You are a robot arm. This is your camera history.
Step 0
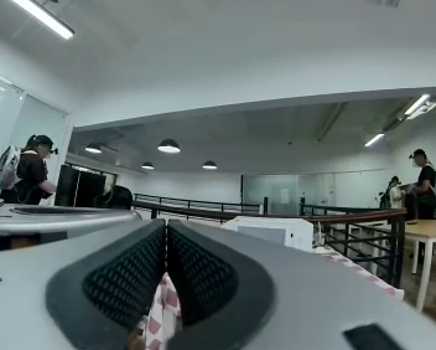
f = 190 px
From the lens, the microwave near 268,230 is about 1.2 m away.
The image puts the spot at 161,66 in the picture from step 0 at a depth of 2.4 m.
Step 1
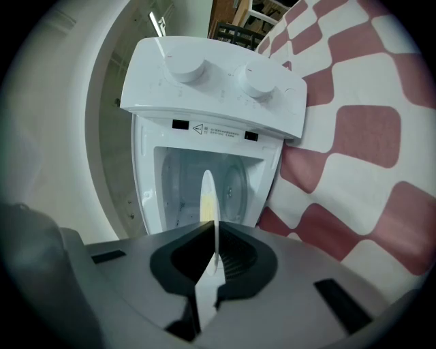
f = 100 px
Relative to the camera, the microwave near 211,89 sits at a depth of 0.1 m.
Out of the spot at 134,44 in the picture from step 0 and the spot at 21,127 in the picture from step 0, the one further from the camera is the spot at 134,44 in the picture from step 0.
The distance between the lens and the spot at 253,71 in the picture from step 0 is 2.0 m.
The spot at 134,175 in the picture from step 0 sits 6.7 m from the camera.
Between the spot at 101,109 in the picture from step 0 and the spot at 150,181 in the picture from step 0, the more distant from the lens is the spot at 150,181 in the picture from step 0.
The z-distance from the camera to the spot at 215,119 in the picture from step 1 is 0.1 m.
